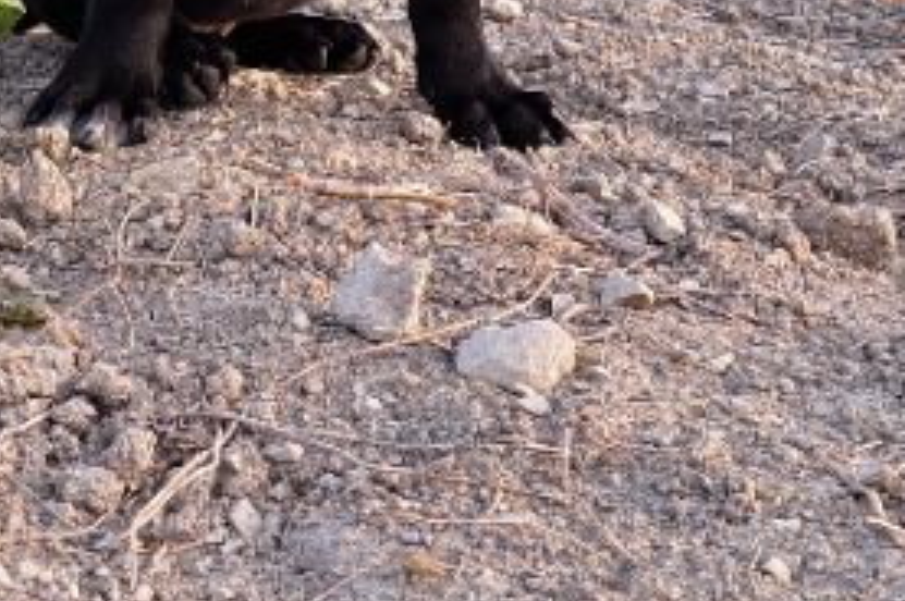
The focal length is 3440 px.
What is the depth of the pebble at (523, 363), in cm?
123.8
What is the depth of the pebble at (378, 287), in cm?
128.2
